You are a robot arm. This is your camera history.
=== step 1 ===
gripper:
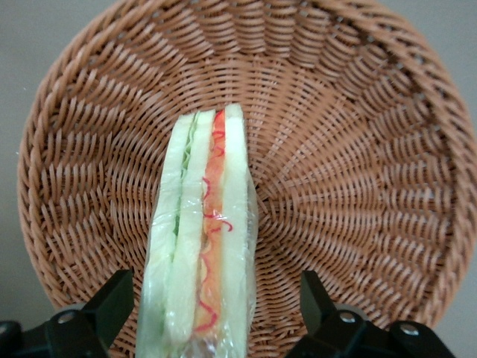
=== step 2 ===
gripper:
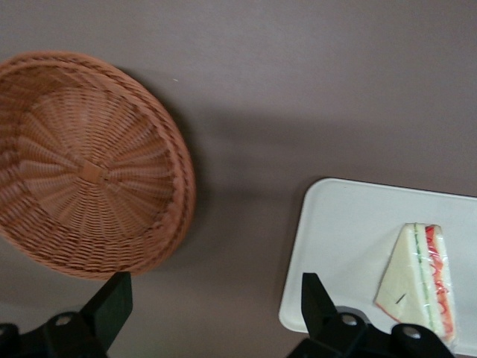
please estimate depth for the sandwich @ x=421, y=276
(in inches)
14.4 in
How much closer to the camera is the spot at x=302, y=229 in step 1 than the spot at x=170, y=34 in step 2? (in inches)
4.4 in
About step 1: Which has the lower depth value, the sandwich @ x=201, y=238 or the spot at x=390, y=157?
the sandwich @ x=201, y=238
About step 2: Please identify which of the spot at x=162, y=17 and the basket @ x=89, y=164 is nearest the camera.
the spot at x=162, y=17
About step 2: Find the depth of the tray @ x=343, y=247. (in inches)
16.4 in
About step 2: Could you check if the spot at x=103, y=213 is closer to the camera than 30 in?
yes
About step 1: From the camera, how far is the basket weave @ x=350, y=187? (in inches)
8.4 in
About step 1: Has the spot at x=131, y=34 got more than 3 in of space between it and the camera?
yes
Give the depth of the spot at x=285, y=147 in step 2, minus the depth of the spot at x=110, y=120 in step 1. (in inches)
6.5 in
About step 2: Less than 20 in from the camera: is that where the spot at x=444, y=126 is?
yes
